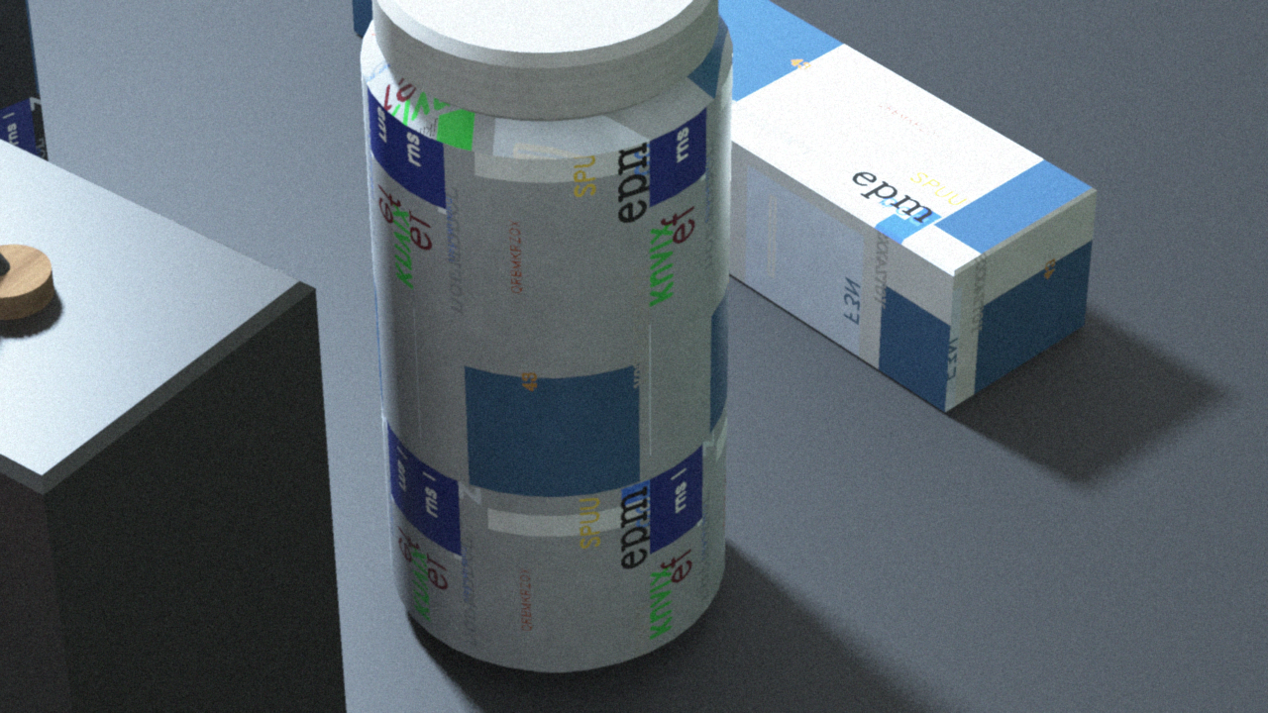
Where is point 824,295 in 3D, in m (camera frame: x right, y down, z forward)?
(0.043, -0.014, 0.833)

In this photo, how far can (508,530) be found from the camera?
724 mm

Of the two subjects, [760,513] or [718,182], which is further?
[760,513]

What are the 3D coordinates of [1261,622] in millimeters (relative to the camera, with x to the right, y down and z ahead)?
(130, 55, 766)

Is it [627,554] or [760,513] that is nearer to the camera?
[627,554]

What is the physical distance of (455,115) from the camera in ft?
2.20

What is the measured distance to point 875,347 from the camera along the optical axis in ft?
2.71

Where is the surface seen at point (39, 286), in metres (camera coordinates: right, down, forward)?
(-0.105, -0.012, 0.647)

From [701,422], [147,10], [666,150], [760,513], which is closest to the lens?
[666,150]

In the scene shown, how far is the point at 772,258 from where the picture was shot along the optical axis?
2.765ft

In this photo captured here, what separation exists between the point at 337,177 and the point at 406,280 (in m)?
0.19

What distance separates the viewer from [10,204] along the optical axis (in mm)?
675

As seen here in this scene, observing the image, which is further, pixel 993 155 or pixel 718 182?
pixel 993 155

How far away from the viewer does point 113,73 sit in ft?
3.03

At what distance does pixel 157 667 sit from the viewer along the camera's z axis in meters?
0.66

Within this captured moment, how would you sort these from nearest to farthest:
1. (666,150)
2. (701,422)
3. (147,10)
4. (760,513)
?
1. (666,150)
2. (701,422)
3. (760,513)
4. (147,10)

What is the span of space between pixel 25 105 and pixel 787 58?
195 millimetres

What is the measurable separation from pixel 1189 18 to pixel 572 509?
0.29 meters

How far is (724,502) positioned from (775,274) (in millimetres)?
101

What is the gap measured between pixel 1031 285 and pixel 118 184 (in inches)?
8.86

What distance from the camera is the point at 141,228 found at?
0.67m

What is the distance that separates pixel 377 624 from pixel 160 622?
0.371ft

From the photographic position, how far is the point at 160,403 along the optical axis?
2.075 ft
